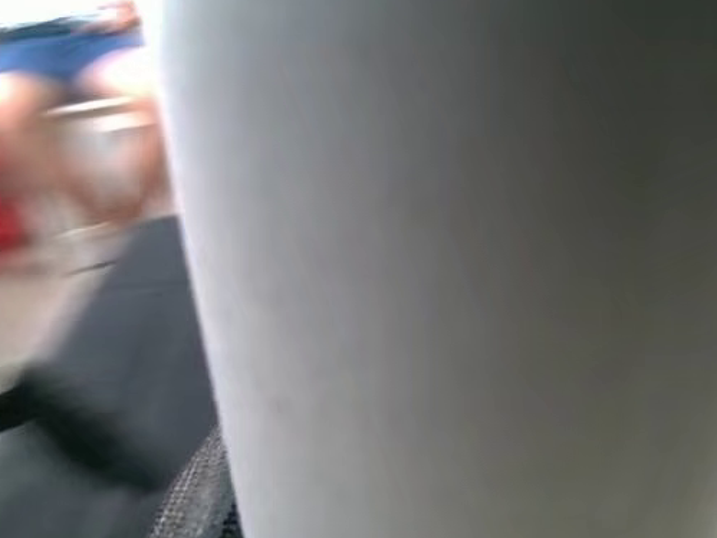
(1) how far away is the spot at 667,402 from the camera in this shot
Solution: Around 5.1 cm.
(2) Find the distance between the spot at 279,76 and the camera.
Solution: Around 4.8 cm.
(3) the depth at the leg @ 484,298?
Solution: Around 4.8 cm.
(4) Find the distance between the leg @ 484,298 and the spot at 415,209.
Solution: Around 0.9 cm.
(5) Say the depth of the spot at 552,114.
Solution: Around 4.4 cm.
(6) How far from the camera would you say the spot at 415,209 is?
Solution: Around 4.7 cm.
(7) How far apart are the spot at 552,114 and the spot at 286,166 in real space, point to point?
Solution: Around 2.2 cm.
